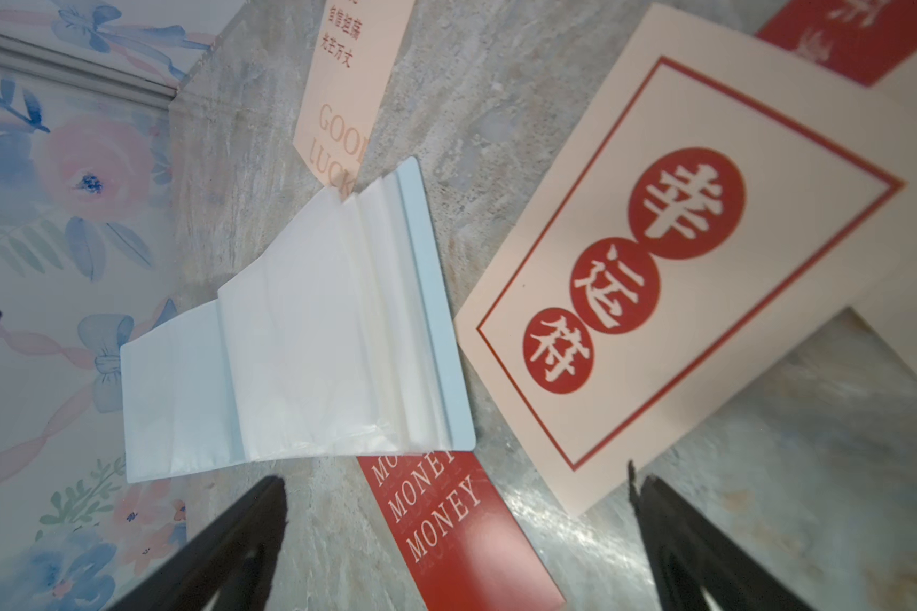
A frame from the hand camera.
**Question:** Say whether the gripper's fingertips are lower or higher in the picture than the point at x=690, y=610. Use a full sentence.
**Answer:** In the picture, the gripper's fingertips appear higher than the point at x=690, y=610.

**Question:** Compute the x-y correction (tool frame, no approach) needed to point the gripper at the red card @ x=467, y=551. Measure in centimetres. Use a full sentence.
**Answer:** Aligning the claw with the red card @ x=467, y=551 in the gripper's frame takes 0.1 centimeters left and 10.4 centimeters down.

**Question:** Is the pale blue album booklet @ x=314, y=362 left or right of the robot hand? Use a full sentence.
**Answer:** Aligning the TCP with the pale blue album booklet @ x=314, y=362 requires a shift to the left.

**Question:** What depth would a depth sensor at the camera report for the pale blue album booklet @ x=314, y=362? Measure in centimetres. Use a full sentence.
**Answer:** The camera is separated from the pale blue album booklet @ x=314, y=362 by 26.1 centimeters.

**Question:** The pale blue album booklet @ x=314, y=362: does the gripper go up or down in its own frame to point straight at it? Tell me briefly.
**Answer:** Shift down.

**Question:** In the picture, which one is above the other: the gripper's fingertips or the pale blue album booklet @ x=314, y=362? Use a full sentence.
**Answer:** In the picture, the pale blue album booklet @ x=314, y=362 is above the gripper's fingertips.

